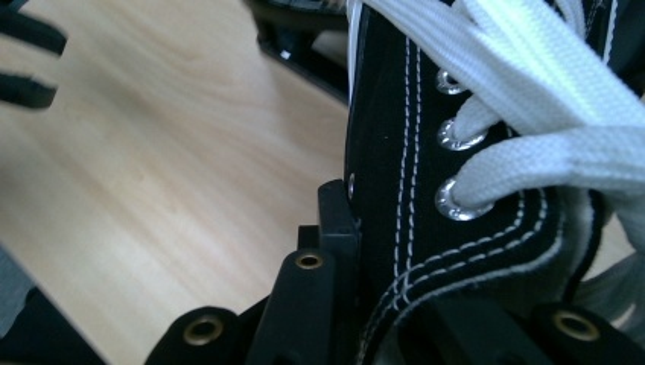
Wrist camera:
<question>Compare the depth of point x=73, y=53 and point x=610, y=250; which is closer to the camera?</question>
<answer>Of point x=73, y=53 and point x=610, y=250, the one in front from the camera's view is point x=610, y=250.</answer>
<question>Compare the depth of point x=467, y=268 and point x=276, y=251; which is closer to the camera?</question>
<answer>Of point x=467, y=268 and point x=276, y=251, the one in front from the camera's view is point x=467, y=268.</answer>
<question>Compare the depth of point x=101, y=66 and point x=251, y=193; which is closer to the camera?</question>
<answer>Of point x=101, y=66 and point x=251, y=193, the one in front from the camera's view is point x=251, y=193.</answer>
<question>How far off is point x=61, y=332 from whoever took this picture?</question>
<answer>The depth of point x=61, y=332 is 12.8 inches.</answer>
